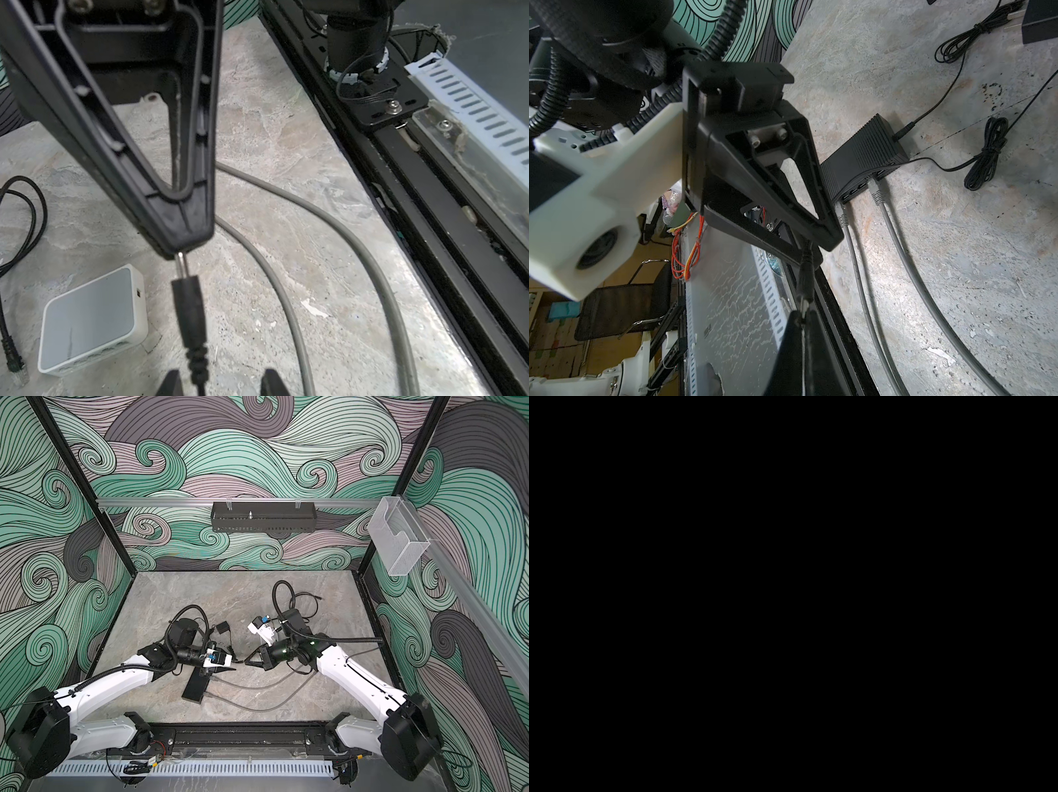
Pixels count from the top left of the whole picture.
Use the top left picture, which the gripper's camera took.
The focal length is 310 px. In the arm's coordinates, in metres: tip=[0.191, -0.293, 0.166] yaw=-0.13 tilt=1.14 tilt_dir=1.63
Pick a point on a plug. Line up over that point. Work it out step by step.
Plug: at (189, 312)
Going straight down, the gripper lands at: (217, 382)
Offset right in the image ≈ -0.001 m
Offset up in the image ≈ 0.014 m
Image right, in the arm's axes = (cos(yaw), sin(yaw)) = (cos(-0.13), sin(-0.13)) = (0.992, -0.130)
Image up, in the arm's axes = (-sin(yaw), cos(yaw)) = (0.130, 0.992)
Move = offset right * image right + offset up * image up = -0.001 * (0.992, -0.130) + 0.014 * (0.130, 0.992) = (0.001, 0.014) m
New position = tip + move = (0.191, -0.293) + (0.001, 0.014) = (0.192, -0.279) m
Length of the move = sqrt(0.001^2 + 0.014^2) = 0.014 m
Lined up already (within 0.02 m)? 0.014 < 0.02, so yes
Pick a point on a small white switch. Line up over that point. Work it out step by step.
Small white switch: at (93, 319)
Going straight down, the gripper lands at: (217, 382)
Offset right in the image ≈ -0.181 m
Offset up in the image ≈ 0.079 m
Image right, in the arm's axes = (cos(yaw), sin(yaw)) = (cos(-0.13), sin(-0.13)) = (0.992, -0.130)
Image up, in the arm's axes = (-sin(yaw), cos(yaw)) = (0.130, 0.992)
Move = offset right * image right + offset up * image up = -0.181 * (0.992, -0.130) + 0.079 * (0.130, 0.992) = (-0.169, 0.102) m
New position = tip + move = (0.191, -0.293) + (-0.169, 0.102) = (0.022, -0.191) m
Length of the move = sqrt((-0.169)^2 + 0.102^2) = 0.197 m
Lined up already (within 0.02 m)? 0.197 >= 0.02, so no
